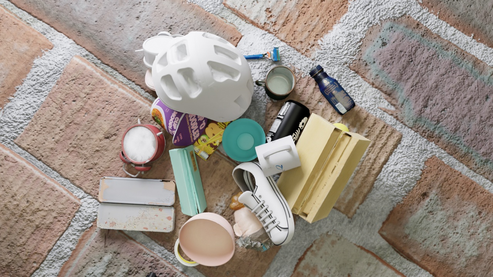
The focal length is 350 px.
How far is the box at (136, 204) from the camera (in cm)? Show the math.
Edges: (98, 198), (175, 198)
Real span ≈ 21.7 cm
Span in the image = 175 − 98 = 77 px
Depth = focal length × real span ÷ span in the image = 350 × 21.7 ÷ 77 = 98.6 cm
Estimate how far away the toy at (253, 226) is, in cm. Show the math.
Edges: (232, 196), (263, 251)
Real span ≈ 17.4 cm
Span in the image = √((263 − 232)² + (251 − 196)²) = 63 px
Depth = focal length × real span ÷ span in the image = 350 × 17.4 ÷ 63 = 96.7 cm
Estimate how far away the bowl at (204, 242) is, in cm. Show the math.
Edges: (175, 245), (235, 245)
Real span ≈ 16.0 cm
Span in the image = 235 − 175 = 60 px
Depth = focal length × real span ÷ span in the image = 350 × 16.0 ÷ 60 = 93.3 cm
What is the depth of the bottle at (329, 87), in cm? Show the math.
Edges: (313, 68), (349, 110)
Real span ≈ 16.0 cm
Span in the image = √((349 − 313)² + (110 − 68)²) = 55 px
Depth = focal length × real span ÷ span in the image = 350 × 16.0 ÷ 55 = 101.8 cm
